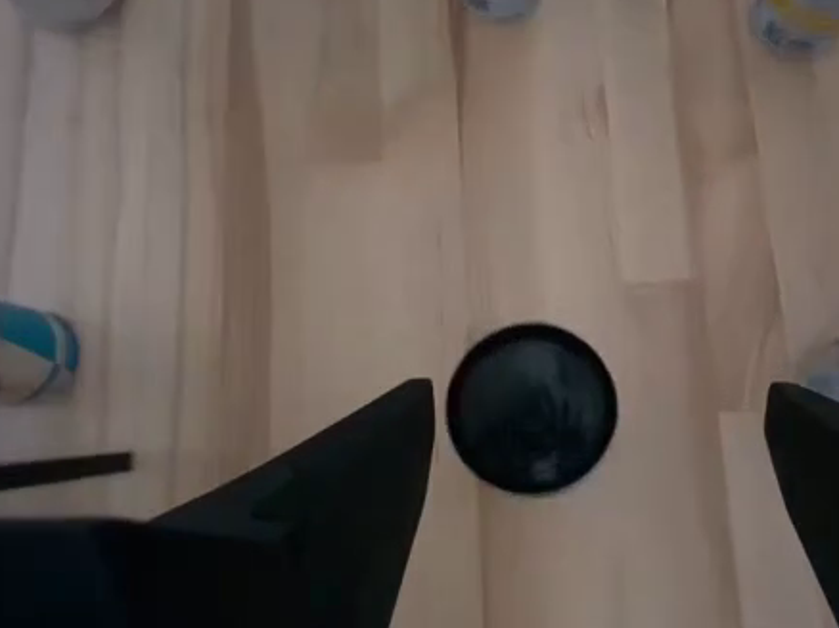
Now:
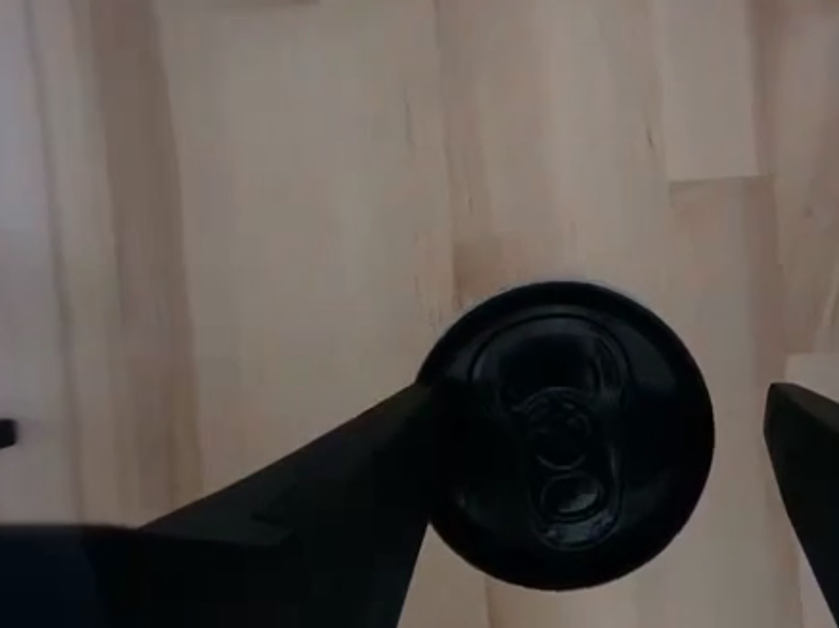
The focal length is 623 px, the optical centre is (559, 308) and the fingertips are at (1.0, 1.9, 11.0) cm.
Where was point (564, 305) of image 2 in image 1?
[541, 341]
